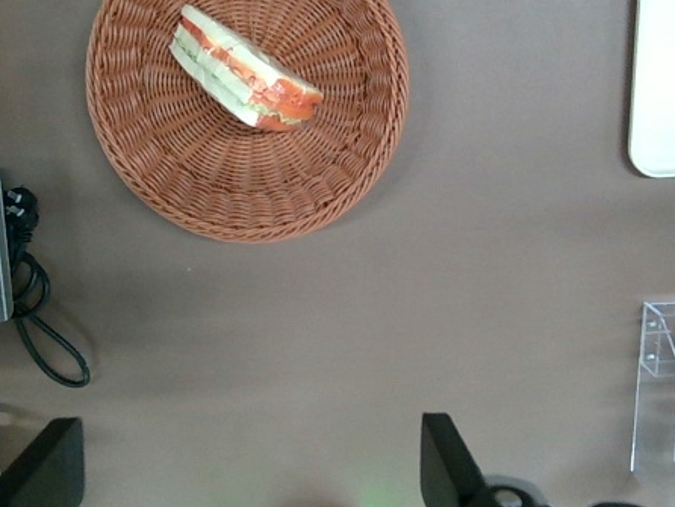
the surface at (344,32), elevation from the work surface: 1.6 cm
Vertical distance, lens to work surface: 59.6 cm
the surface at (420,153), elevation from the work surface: 0.0 cm
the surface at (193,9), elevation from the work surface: 2.1 cm
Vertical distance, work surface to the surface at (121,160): 4.7 cm
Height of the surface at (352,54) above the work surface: 1.5 cm
